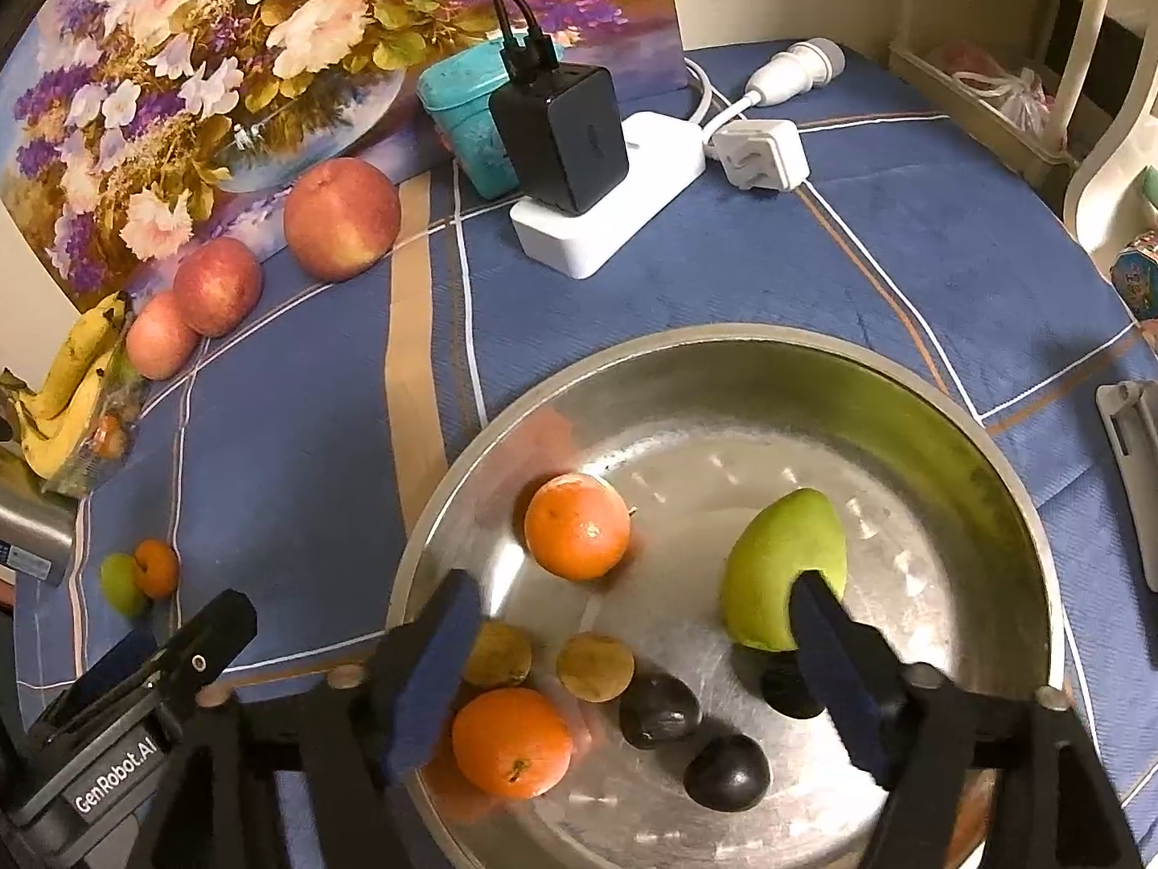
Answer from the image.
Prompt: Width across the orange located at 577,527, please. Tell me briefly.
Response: About 3.7 centimeters across.

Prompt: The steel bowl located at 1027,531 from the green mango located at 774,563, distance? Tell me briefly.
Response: I get 9.6 centimeters.

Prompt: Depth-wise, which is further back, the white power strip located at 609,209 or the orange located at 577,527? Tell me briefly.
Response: The white power strip is further away.

